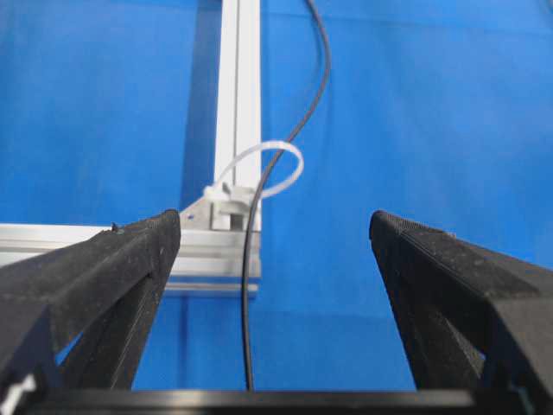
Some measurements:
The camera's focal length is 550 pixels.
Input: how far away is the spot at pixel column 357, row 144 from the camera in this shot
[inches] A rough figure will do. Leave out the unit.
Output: 16
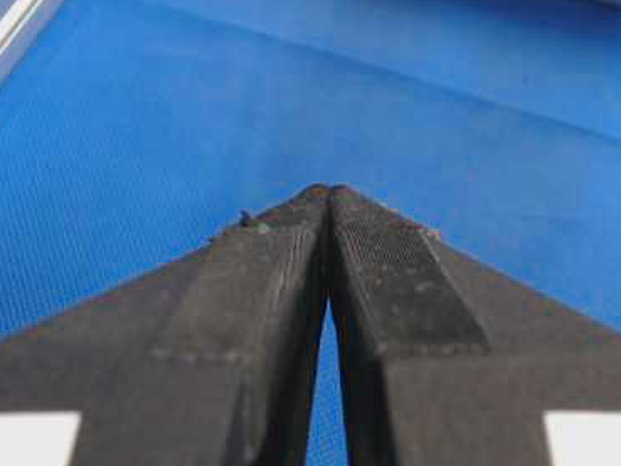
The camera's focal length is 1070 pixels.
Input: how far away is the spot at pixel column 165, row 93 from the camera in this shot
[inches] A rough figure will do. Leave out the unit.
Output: 11
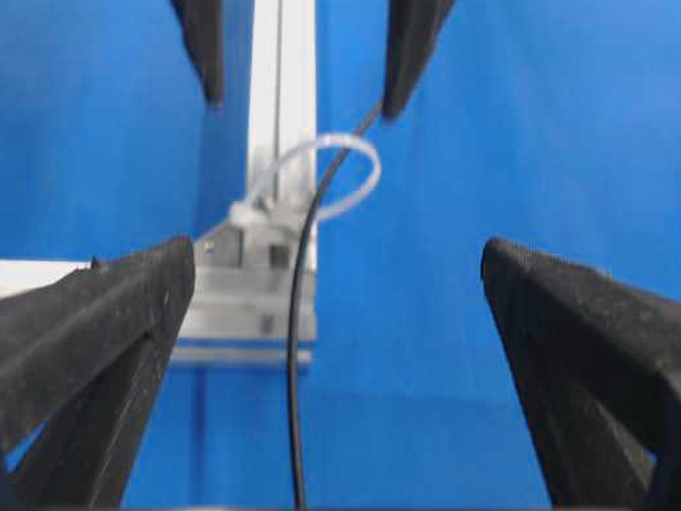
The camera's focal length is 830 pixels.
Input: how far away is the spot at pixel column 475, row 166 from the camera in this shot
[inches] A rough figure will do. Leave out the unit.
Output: 16
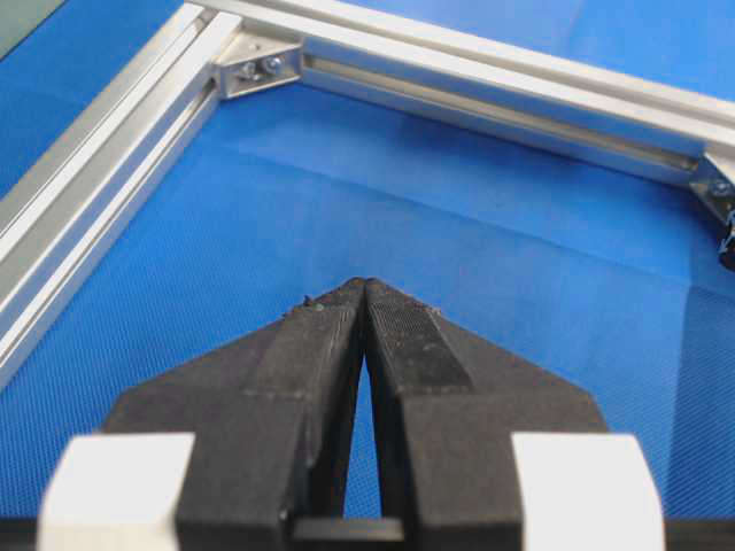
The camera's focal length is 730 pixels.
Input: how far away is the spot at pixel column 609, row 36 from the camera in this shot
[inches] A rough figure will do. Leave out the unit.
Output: 15
